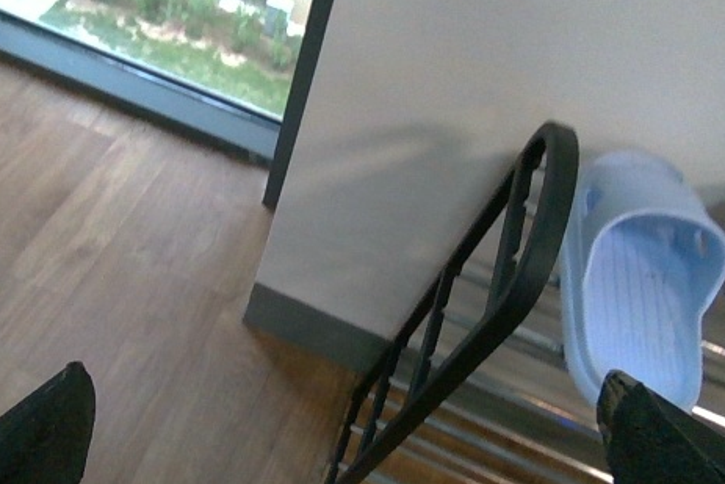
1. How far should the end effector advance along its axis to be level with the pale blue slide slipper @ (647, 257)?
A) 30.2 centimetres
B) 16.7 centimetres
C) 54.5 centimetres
A
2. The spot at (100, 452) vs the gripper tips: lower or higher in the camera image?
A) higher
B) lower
B
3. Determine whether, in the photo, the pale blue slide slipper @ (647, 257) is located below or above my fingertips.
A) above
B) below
A
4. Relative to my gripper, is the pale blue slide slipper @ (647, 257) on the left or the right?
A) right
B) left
A
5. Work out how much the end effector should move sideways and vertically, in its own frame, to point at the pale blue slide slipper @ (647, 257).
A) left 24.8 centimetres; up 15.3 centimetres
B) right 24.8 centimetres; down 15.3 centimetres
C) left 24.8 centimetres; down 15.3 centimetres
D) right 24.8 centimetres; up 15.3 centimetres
B
